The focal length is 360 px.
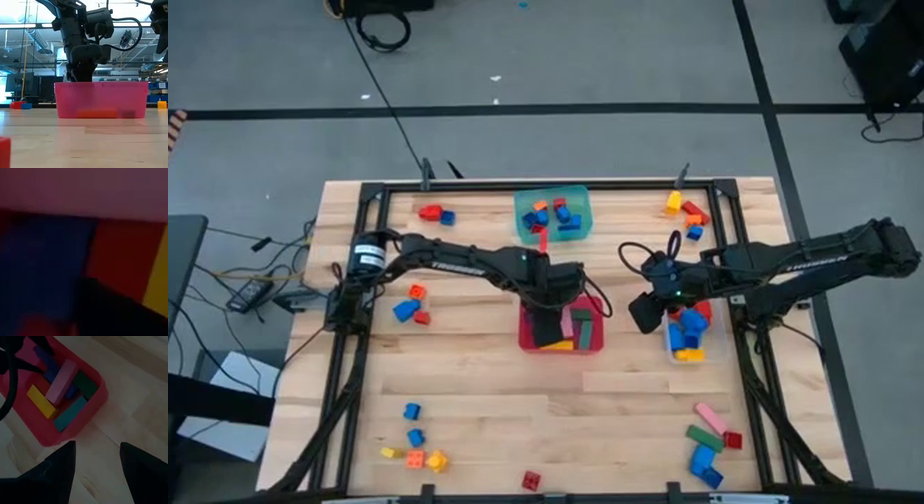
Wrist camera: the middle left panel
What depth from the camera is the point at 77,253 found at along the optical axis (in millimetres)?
117

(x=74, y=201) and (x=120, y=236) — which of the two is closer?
(x=74, y=201)

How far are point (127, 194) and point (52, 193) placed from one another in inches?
0.95

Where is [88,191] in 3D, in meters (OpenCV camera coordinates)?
(0.001, -0.018, 0.111)

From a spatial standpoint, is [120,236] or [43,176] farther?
[120,236]

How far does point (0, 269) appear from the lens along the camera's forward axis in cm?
10.6

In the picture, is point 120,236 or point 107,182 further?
point 120,236

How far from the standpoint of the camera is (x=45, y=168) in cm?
10.5

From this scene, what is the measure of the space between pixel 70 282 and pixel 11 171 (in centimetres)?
3.9

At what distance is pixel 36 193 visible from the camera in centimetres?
10.5

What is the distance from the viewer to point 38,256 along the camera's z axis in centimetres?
11.0

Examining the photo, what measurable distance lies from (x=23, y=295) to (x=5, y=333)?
0.043 ft

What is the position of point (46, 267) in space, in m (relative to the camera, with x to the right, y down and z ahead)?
(-0.012, 0.005, 0.112)

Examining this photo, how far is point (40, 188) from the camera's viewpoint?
0.105 meters

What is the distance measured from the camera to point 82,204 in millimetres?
110

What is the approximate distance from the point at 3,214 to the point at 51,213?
16mm

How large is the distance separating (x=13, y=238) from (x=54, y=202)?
1.7 centimetres

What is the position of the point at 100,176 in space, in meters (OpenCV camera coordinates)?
(0.005, -0.023, 0.111)

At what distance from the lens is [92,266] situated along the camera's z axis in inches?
5.22

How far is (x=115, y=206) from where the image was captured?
115 millimetres
